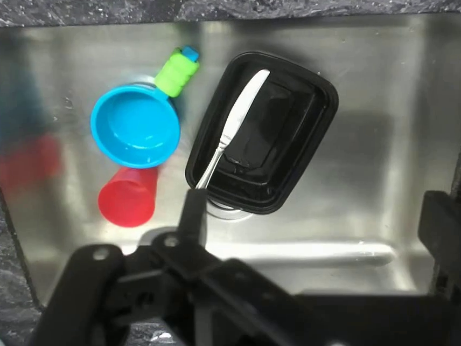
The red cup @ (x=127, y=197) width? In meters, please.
0.079 meters
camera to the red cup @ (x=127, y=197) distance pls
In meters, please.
0.554 meters
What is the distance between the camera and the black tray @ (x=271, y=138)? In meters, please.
0.578 meters
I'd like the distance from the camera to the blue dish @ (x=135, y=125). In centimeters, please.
56.0 centimeters
